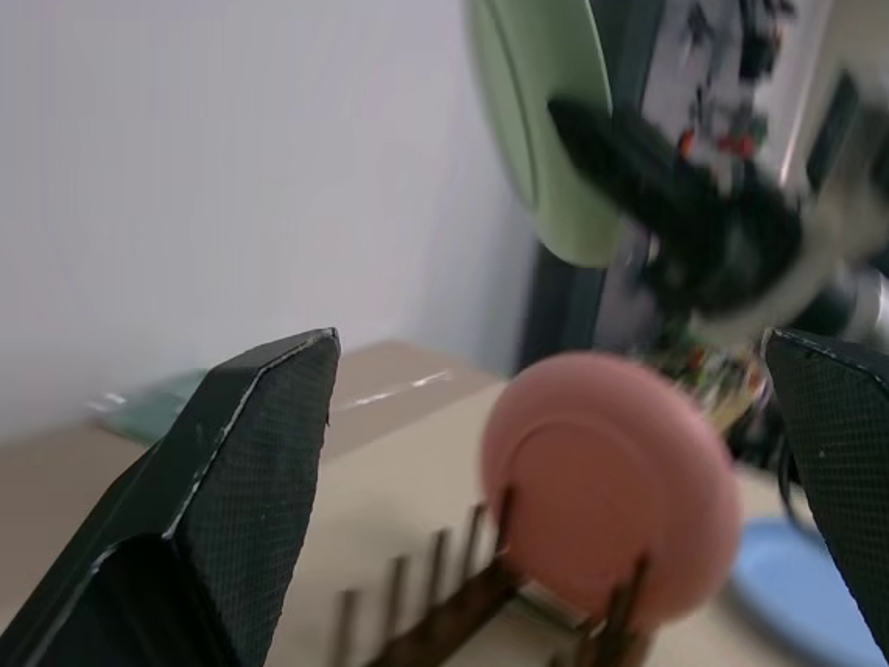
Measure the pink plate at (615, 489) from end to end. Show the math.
Real span ≈ 17.7 cm
Edge pixels: (484, 442), (737, 534)
Span in pixels = √((737 - 484)² + (534 - 442)²) = 269 px
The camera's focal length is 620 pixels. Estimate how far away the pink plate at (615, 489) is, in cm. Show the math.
Distance from the camera = focal length × real span / span in pixels = 620 × 17.7 / 269 = 40.8 cm
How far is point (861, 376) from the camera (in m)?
0.076
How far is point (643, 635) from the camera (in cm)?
39.8
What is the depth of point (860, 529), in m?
0.075
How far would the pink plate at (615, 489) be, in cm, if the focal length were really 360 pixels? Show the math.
Distance from the camera = focal length × real span / span in pixels = 360 × 17.7 / 269 = 23.7 cm
